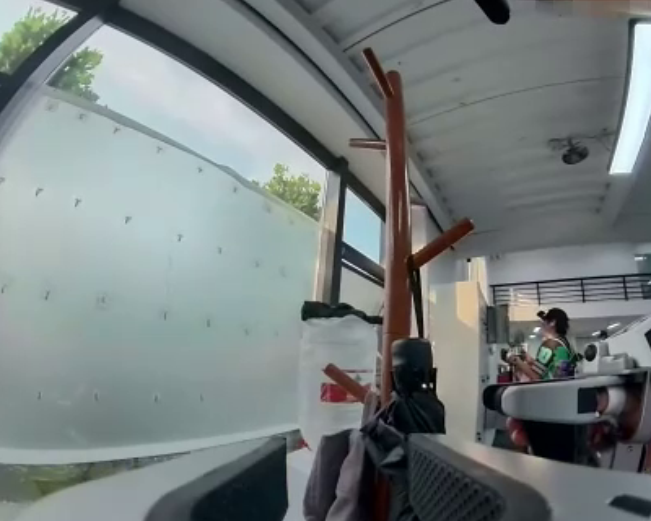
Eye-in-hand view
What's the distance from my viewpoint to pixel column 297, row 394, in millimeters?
~1193 mm
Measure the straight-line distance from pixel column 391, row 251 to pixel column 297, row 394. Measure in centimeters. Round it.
~118 cm
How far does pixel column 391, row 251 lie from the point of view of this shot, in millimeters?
~298 mm
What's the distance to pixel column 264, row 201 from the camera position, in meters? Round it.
~1.34 m
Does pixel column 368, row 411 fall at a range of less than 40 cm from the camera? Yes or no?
Yes
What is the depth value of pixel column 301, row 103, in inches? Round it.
~58 in
